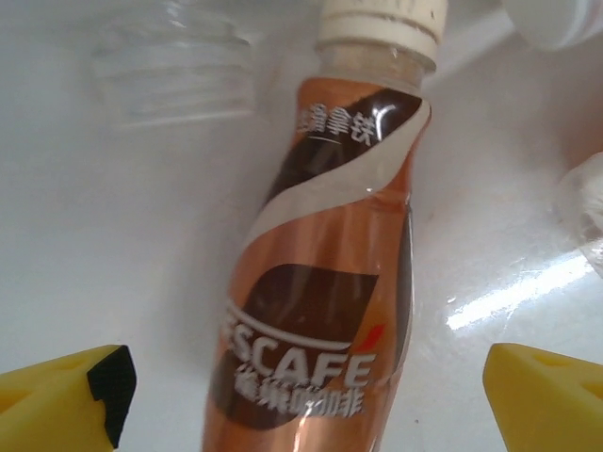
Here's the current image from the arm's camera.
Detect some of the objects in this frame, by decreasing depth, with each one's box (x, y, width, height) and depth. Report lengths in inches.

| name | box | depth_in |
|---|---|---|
| clear plastic bottle | [204, 0, 243, 452] | 3.5 |
| white bottle cap | [318, 0, 130, 64] | 3.4 |
| clear plastic container | [93, 2, 161, 124] | 3.3 |

